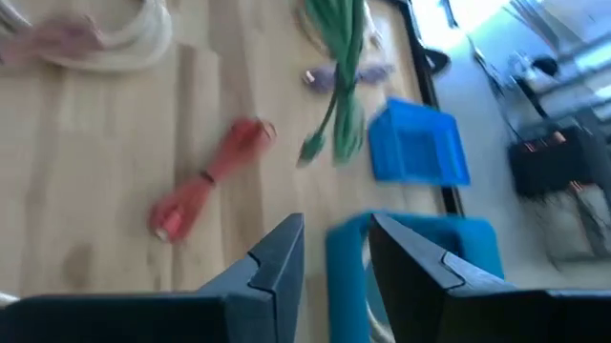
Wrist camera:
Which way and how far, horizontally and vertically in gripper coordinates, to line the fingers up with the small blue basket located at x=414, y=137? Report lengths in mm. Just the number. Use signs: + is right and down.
(151, 67)

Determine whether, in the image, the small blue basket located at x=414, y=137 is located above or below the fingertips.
above

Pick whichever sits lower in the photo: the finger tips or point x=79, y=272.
point x=79, y=272

